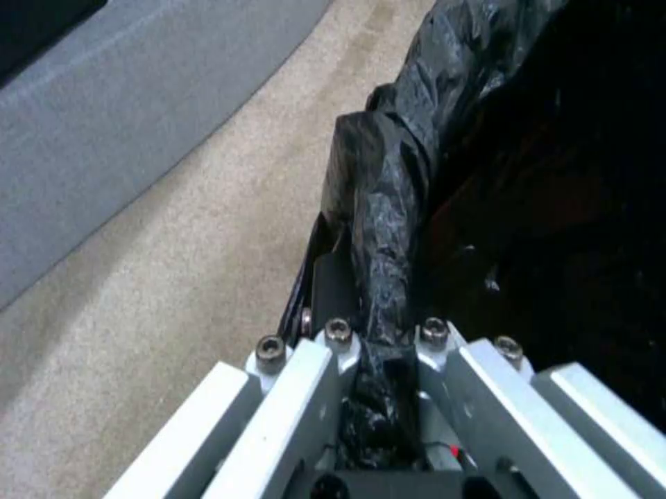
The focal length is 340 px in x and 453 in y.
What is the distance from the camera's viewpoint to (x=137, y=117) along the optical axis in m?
0.439

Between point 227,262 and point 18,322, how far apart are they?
0.258 meters

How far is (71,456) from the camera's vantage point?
0.363m

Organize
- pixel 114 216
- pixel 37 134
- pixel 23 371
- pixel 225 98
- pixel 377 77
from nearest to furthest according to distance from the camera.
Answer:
pixel 37 134 → pixel 23 371 → pixel 114 216 → pixel 225 98 → pixel 377 77

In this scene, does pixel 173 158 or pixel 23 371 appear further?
pixel 173 158

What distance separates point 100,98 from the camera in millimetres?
392

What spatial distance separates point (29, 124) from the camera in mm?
346

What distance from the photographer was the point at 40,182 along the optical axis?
380mm

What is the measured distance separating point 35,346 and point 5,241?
0.326 feet

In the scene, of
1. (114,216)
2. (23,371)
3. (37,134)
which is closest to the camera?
(37,134)

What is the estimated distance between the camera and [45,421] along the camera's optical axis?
375 millimetres

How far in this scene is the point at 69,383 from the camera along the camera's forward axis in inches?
15.44

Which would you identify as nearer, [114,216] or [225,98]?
[114,216]

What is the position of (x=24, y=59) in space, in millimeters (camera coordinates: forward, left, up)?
(327, 300, 139)

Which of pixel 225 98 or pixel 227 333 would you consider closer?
pixel 227 333

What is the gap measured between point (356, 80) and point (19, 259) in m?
0.543

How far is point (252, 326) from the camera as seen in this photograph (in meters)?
0.433

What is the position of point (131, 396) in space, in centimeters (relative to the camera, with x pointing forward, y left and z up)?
(39.1, 23.4, -12.8)

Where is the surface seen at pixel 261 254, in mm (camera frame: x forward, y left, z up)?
(476, 100, -5)

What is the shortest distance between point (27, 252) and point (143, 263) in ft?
0.409

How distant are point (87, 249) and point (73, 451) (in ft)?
0.656

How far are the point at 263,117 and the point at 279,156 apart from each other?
7.5 cm

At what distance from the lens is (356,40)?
68.5cm
